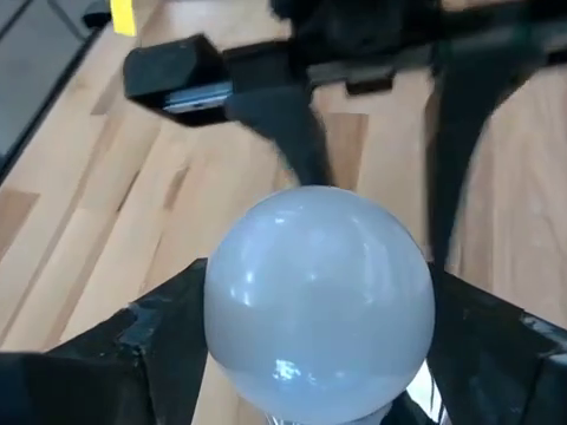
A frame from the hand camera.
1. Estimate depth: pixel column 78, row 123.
12.2 inches
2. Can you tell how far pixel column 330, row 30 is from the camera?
4.7 inches
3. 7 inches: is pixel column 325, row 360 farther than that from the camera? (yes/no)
No
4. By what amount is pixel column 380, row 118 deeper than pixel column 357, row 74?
4.7 inches
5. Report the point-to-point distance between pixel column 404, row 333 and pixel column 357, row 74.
3.6 inches
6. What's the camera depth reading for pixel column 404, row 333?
3.1 inches
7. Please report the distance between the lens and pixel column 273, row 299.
3.0 inches
